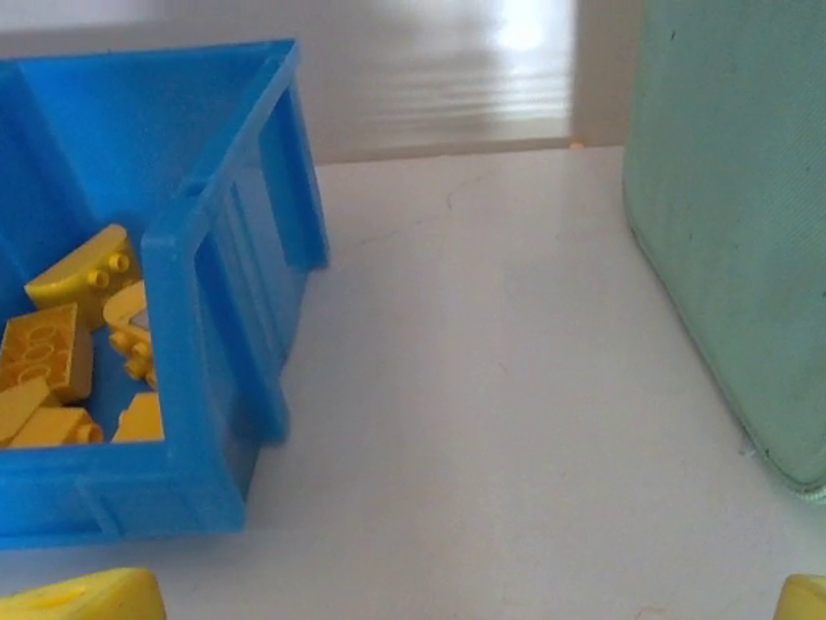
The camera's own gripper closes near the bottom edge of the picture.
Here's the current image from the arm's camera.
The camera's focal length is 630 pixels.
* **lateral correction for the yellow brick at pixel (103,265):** Left.
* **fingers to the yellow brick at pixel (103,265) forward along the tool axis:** 242 mm.
